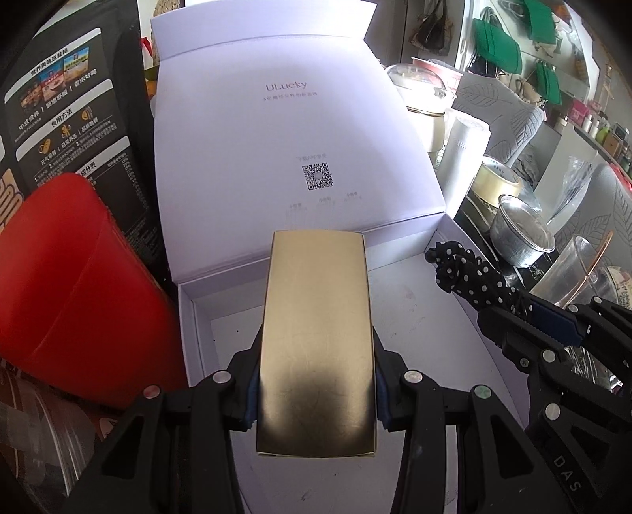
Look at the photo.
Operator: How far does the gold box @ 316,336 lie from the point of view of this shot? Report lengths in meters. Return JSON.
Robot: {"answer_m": 0.092}
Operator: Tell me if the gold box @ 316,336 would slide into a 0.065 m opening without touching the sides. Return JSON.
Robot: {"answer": true}
